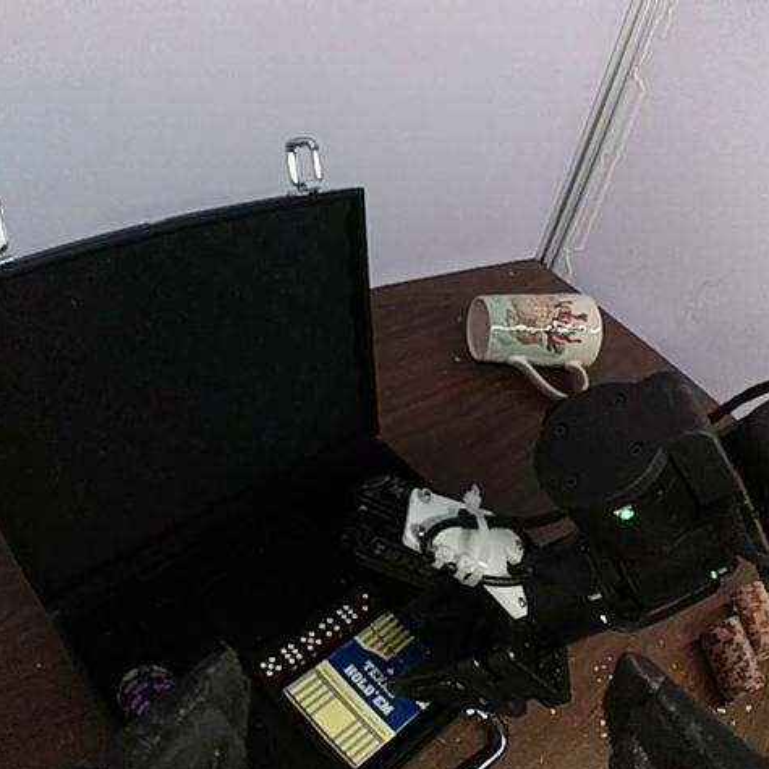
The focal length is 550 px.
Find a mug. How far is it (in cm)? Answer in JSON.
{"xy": [528, 332], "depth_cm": 58.7}
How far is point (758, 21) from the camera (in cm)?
52.3
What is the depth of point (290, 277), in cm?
36.0
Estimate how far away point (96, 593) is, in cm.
29.2
